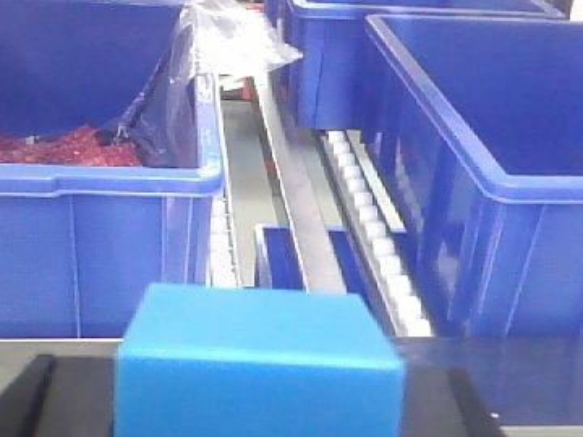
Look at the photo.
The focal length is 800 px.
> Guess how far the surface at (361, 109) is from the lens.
Approximately 42.0 inches.
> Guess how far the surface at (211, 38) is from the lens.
Approximately 31.9 inches.
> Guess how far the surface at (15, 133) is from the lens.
Approximately 38.5 inches.
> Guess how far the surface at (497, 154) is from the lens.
Approximately 42.6 inches.
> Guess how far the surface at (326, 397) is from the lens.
Approximately 3.6 inches.
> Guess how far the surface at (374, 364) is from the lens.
Approximately 3.6 inches.
